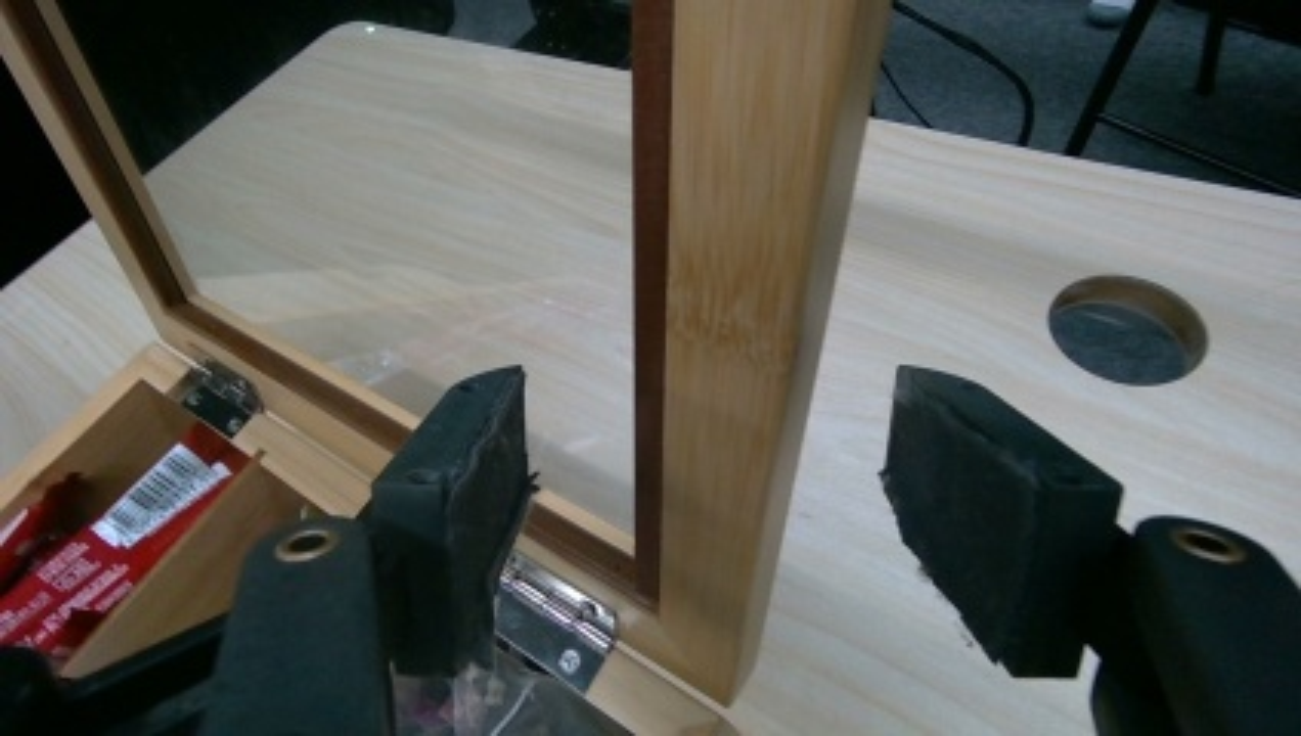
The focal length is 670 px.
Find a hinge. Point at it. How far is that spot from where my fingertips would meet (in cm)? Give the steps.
Where the fingertips would meet: pixel (702, 406), depth ≈ 11.2 cm
Hinge: pixel (556, 624), depth ≈ 15.1 cm
Ahead = object depth - fingertip depth = 15.1 - 11.2 = 3.9 cm
Right of the fingertips ≈ -3.0 cm
Down from the fingertips ≈ 5.2 cm
Total distance = √(ahead² + right² + down²) = √(3.9² + (-3.0)² + 5.2²) = 7.2 cm
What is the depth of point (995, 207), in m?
0.286
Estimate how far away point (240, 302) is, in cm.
35.0
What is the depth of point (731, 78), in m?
0.067
